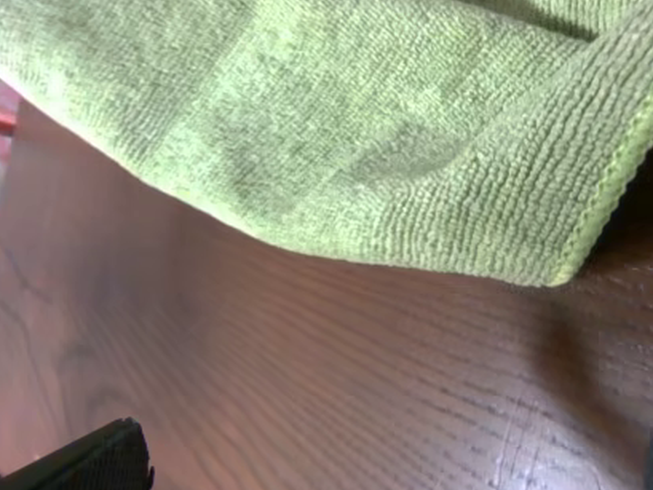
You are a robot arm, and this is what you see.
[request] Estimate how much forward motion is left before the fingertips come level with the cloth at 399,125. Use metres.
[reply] 0.069 m
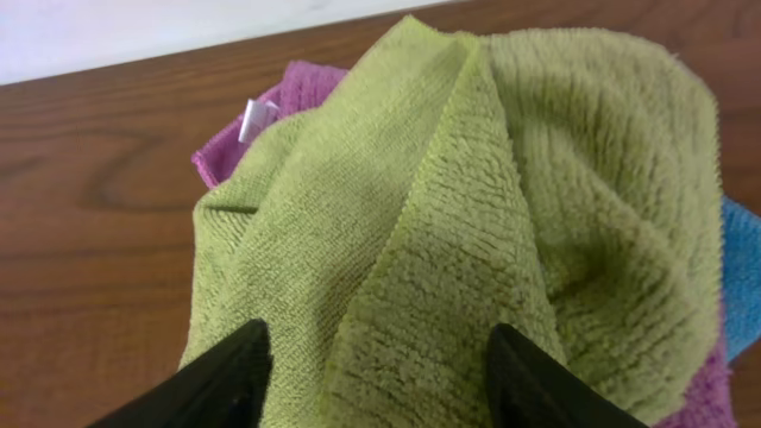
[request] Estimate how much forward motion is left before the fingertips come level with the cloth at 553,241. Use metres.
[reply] 0.016 m
